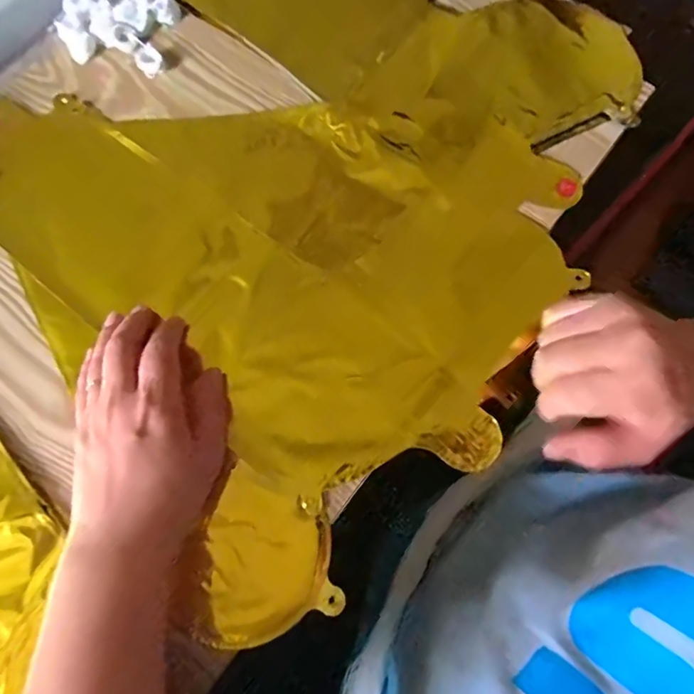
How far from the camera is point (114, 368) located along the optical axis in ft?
0.965

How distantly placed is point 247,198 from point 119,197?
9.6 cm

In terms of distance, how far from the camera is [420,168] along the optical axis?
1.232ft

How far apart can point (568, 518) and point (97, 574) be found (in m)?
0.255

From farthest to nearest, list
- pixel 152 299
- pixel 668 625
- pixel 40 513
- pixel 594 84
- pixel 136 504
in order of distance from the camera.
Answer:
pixel 594 84 → pixel 152 299 → pixel 40 513 → pixel 136 504 → pixel 668 625

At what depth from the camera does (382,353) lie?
339 mm

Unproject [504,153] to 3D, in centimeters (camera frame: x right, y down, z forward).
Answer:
(11.7, -14.3, 38.1)

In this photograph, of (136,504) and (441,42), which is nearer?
(136,504)

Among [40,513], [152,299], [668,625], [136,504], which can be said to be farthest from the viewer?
[152,299]

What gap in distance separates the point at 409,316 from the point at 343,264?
0.058 metres

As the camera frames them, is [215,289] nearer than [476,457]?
No

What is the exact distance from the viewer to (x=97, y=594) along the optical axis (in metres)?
0.242

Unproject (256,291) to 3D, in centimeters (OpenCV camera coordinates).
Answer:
(-6.2, -3.8, 35.1)

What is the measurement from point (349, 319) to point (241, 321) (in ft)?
0.238

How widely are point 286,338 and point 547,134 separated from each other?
25.4 centimetres

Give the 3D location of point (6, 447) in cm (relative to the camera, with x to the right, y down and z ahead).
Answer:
(-21.4, 6.3, 32.2)

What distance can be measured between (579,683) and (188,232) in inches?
13.36

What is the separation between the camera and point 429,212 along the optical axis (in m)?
0.370

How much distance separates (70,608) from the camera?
0.233 m

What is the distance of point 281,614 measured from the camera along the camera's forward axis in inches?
11.24

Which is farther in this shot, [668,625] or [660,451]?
[660,451]

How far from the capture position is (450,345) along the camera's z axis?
0.343m

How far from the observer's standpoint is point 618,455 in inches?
10.94
